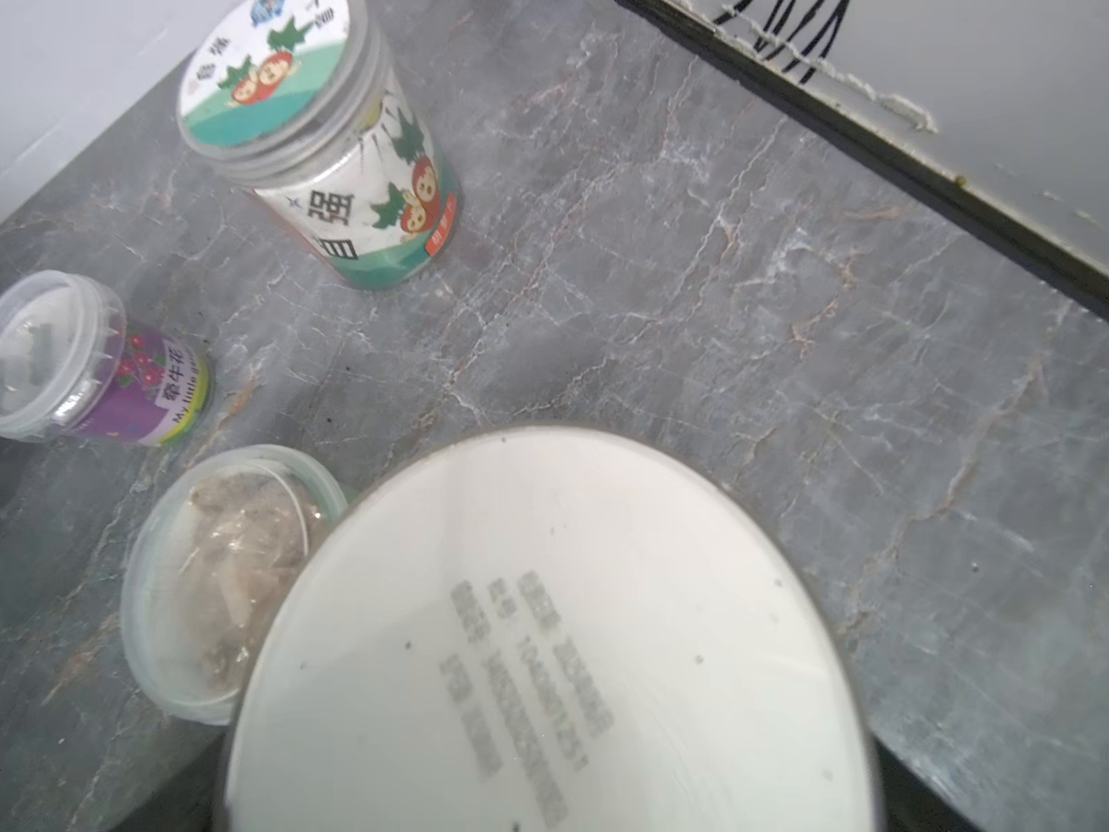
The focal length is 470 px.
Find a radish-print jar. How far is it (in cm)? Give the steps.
Pixel: (299, 116)
Endpoints: (268, 207), (391, 65)
Size in pixels = sqrt((391 - 268)^2 + (207 - 65)^2) = 188 px
True size ≈ 7.1 cm
Distance from the camera = focal length * true size / size in pixels = 470 * 7.1 / 188 = 17.8 cm
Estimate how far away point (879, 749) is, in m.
0.065
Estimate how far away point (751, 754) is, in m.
0.062
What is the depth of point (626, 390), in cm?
19.4
